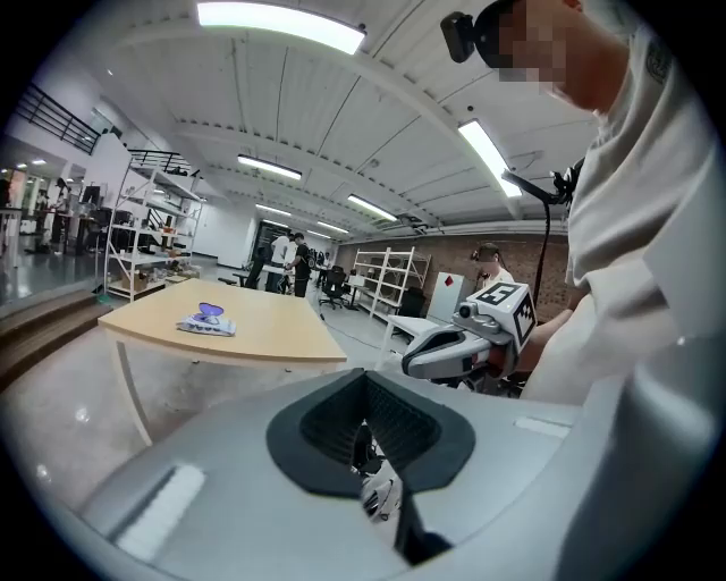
Tell me the depth offset from point <382, 368> to point <317, 232>. (in m)
Answer: 3.79 metres
For this image, determine the depth of point <418, 229>. (in m)
Answer: 4.30 metres
From where this photo was taken, how far away is point <225, 371> in m?
Answer: 1.27 metres
what depth is point <313, 225> at
(in m)
Answer: 5.98 metres
